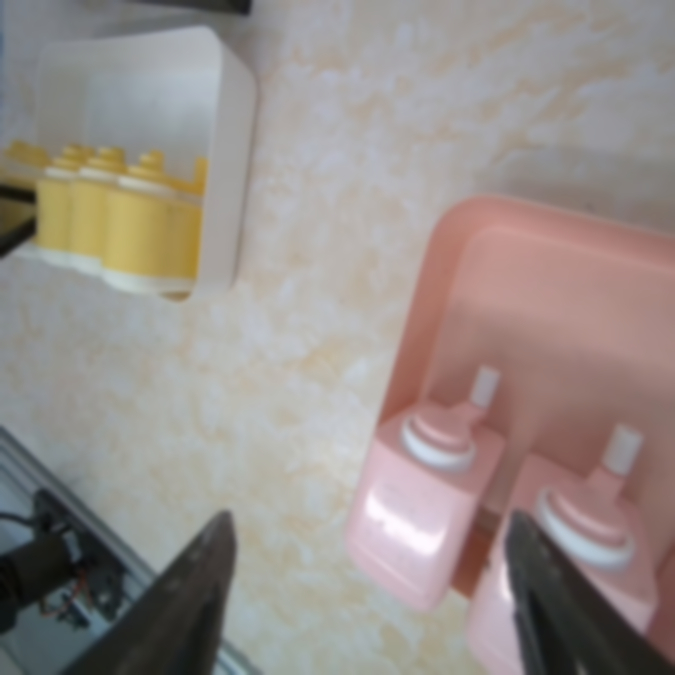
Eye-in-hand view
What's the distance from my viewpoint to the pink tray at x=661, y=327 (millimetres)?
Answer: 180 mm.
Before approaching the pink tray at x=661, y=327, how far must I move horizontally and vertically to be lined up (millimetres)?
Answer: 138 mm to the right / 6 mm up.
